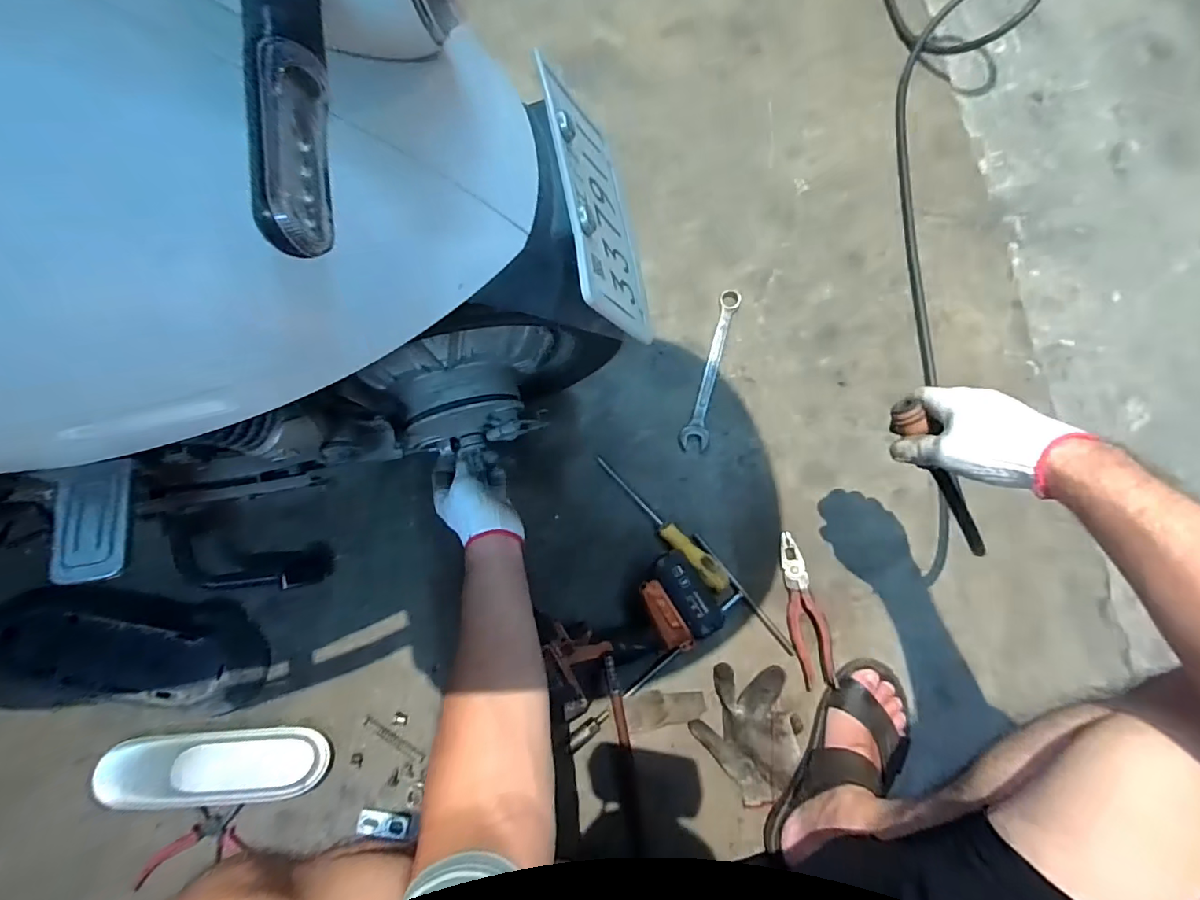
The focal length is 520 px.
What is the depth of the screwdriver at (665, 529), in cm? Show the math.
Edge pixels: (596, 458), (728, 589)
Physical span across the line of sight ≈ 24.9 cm
Span in pixels = √((728 − 596)² + (589 − 458)²) = 186 px
Distance = focal length × physical span ÷ span in pixels = 520 × 24.9 ÷ 186 = 69.6 cm
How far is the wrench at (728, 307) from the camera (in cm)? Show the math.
Edge pixels: (728, 289), (691, 451)
Physical span across the line of sight ≈ 24.6 cm
Span in pixels = √((728 − 691)² + (451 − 289)²) = 166 px
Distance = focal length × physical span ÷ span in pixels = 520 × 24.6 ÷ 166 = 77.1 cm
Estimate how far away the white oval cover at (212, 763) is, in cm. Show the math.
Edge pixels: (90, 779), (332, 760)
Physical span across the line of sight ≈ 28.1 cm
Span in pixels = √((332 − 90)² + (779 − 760)²) = 243 px
Distance = focal length × physical span ÷ span in pixels = 520 × 28.1 ÷ 243 = 60.1 cm
